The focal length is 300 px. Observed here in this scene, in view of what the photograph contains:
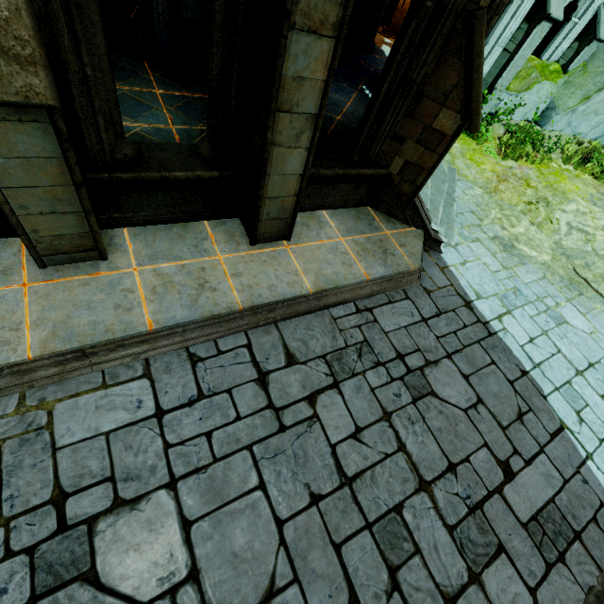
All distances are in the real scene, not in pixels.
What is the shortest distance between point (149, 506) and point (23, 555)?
95cm

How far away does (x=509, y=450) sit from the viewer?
4.37 m

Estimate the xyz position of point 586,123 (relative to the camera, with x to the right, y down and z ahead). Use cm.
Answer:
(1058, -665, 1123)

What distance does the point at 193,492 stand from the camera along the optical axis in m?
3.06

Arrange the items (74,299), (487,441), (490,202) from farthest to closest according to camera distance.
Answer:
(490,202) → (487,441) → (74,299)

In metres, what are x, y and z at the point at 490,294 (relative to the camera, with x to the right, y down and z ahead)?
(3.93, -0.15, 6.31)

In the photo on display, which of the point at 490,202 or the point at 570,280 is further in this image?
the point at 490,202

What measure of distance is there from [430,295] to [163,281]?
4.63 meters

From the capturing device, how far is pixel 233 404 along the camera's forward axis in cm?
364

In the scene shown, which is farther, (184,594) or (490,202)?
(490,202)

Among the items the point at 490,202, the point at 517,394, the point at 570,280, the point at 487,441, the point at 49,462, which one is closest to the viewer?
the point at 49,462

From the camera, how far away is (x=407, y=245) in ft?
19.5

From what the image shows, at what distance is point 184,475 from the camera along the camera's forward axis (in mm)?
3119

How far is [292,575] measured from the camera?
2.92 m

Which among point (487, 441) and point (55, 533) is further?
point (487, 441)

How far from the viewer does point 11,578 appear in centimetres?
242

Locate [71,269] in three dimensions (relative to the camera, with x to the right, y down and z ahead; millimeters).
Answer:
(-2822, -398, 3693)

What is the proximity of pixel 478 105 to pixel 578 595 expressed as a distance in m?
6.49

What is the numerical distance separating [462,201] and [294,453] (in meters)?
7.97

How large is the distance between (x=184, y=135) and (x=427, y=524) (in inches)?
252

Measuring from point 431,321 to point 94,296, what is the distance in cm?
513

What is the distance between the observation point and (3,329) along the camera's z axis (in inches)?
123

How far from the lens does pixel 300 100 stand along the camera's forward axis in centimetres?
341
